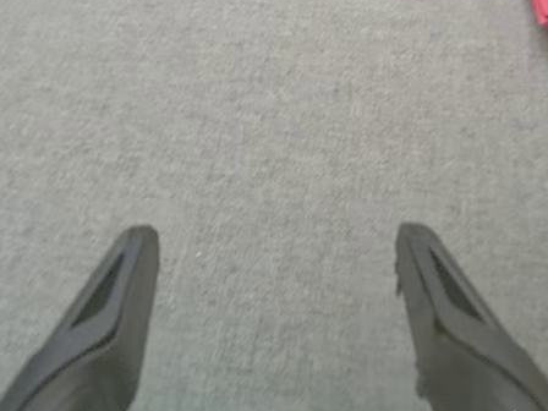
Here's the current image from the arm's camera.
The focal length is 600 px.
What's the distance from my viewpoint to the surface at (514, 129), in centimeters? 17.9 cm
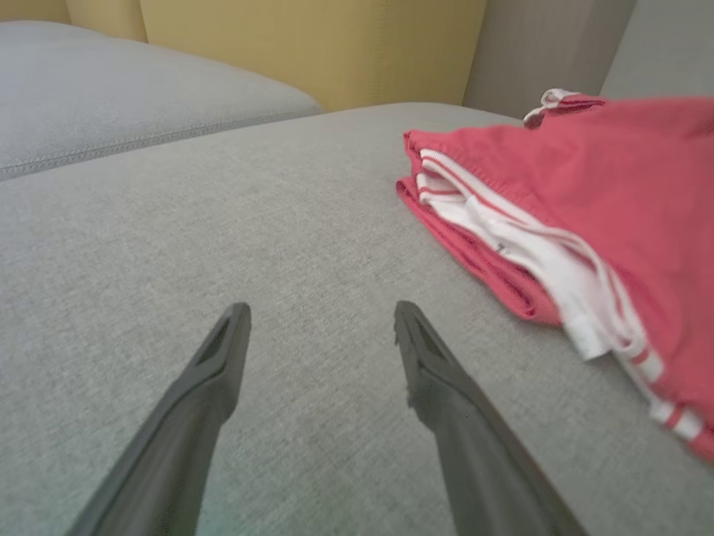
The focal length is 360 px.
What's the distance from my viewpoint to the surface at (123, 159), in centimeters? 26.8 cm
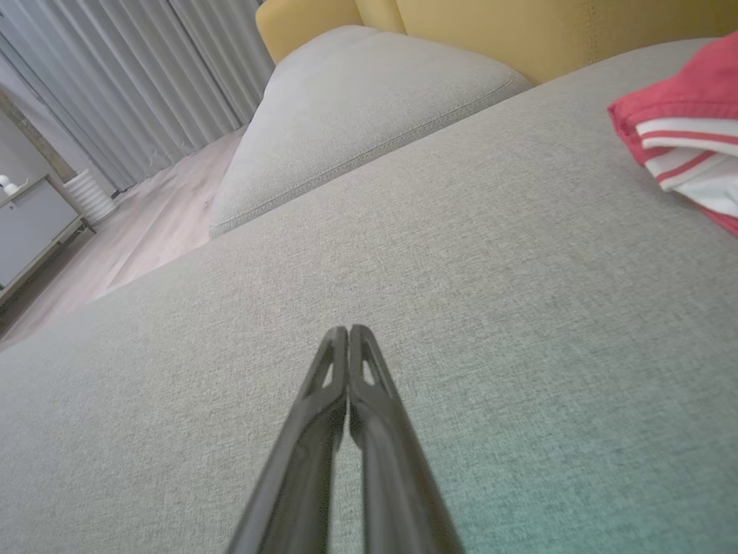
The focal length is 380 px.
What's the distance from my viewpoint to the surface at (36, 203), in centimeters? 230.1 cm
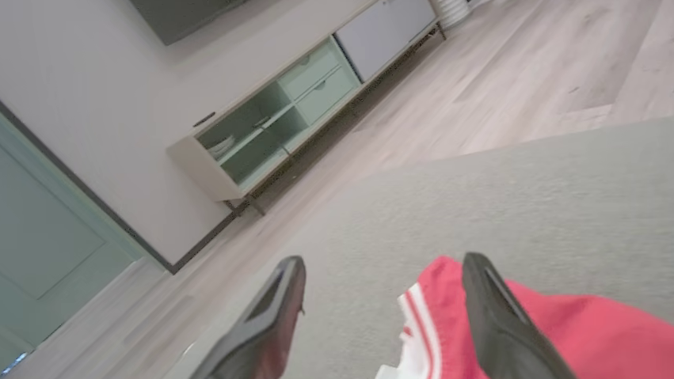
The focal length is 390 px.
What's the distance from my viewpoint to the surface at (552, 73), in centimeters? 138.2 cm
